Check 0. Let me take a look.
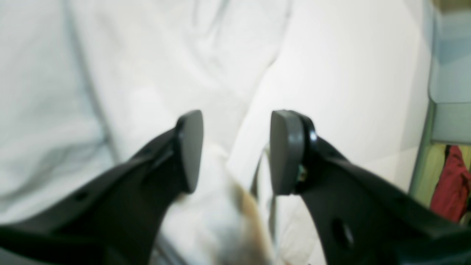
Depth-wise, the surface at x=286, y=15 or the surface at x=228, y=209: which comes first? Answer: surface at x=228, y=209
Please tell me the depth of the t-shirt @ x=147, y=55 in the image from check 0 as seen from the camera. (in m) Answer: 0.160
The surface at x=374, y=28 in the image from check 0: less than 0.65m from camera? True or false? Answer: true
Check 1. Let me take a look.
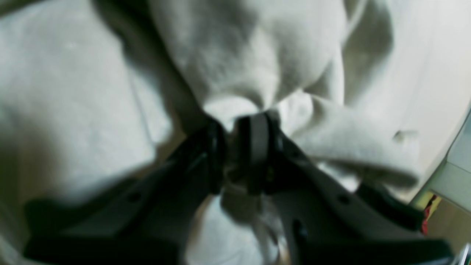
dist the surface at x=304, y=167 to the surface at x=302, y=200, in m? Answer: 0.012
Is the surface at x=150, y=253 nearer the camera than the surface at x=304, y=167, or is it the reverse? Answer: surface at x=150, y=253
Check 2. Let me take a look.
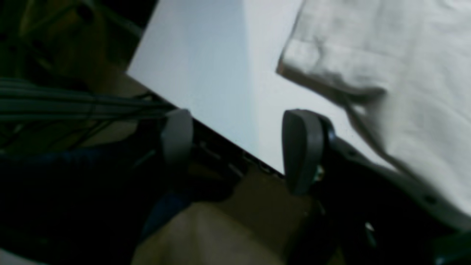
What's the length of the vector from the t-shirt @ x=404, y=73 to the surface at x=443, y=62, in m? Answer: 0.029
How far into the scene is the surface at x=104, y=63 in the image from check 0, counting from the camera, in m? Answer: 0.145
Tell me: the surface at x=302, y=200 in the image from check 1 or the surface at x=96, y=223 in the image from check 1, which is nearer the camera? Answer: surface at x=96, y=223 in the image from check 1
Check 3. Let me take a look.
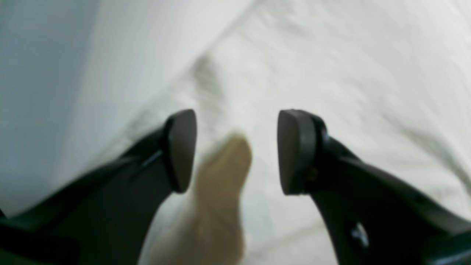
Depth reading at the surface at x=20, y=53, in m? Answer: 0.112
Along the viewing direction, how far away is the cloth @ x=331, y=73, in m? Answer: 0.162
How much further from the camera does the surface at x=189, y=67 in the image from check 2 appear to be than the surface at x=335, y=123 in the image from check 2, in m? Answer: 0.030
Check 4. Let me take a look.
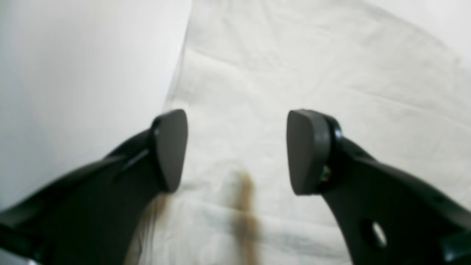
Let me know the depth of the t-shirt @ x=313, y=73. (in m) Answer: 0.195
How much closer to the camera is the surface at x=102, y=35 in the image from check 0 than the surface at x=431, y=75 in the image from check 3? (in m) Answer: 0.049
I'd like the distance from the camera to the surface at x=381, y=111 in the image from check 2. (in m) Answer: 0.169
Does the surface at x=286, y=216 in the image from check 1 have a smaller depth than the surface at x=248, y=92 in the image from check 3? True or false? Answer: true
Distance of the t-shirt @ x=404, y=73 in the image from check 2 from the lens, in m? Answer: 0.164
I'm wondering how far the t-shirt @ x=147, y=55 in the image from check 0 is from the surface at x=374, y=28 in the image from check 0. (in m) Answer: 0.364
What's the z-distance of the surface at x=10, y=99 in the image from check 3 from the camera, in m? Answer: 0.110
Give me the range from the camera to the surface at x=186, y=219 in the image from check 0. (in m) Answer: 0.181
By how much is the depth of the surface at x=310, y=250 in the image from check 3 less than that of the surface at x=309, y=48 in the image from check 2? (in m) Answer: 0.029
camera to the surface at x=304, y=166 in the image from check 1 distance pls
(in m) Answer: 0.075
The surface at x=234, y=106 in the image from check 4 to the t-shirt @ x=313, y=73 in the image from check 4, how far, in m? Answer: 0.086
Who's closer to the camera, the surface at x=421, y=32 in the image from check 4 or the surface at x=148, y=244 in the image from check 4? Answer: surface at x=148, y=244 in the image from check 4
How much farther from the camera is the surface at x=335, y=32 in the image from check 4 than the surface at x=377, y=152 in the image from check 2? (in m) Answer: 0.032
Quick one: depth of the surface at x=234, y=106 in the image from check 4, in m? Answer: 0.178
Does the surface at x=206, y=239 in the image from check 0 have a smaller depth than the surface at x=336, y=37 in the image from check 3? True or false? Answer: false
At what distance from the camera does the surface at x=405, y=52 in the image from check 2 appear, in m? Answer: 0.164
